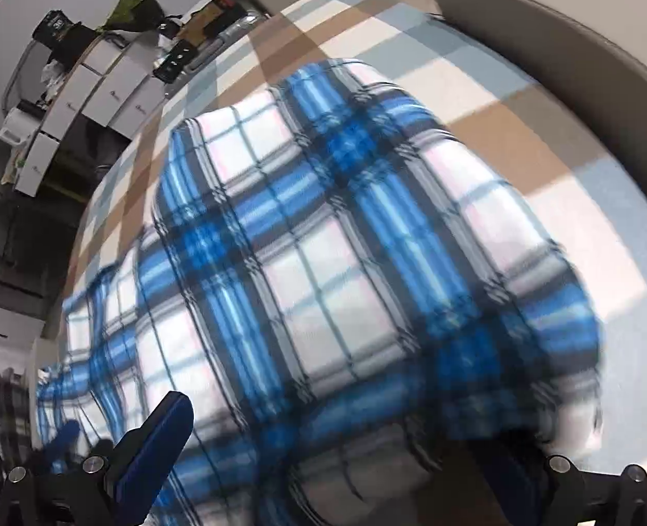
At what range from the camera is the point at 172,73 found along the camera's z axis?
900mm

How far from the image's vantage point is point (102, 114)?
1.061m

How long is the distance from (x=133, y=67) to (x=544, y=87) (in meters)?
1.438

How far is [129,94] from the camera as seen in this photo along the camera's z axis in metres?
1.056

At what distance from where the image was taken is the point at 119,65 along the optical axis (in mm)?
934

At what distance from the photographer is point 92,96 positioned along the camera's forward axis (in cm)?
97.0

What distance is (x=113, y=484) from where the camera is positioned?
4.9cm

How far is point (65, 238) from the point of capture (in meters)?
1.428

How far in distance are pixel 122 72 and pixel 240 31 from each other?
56.5 centimetres

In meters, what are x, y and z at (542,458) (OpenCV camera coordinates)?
(0.058, 0.049, 0.058)

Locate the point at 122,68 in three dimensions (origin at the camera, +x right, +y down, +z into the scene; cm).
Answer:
(-82.0, -83.3, 95.2)

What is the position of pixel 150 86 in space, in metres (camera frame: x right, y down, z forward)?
(-0.731, -0.776, 1.074)

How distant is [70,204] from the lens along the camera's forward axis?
4.572ft

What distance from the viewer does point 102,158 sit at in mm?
1330
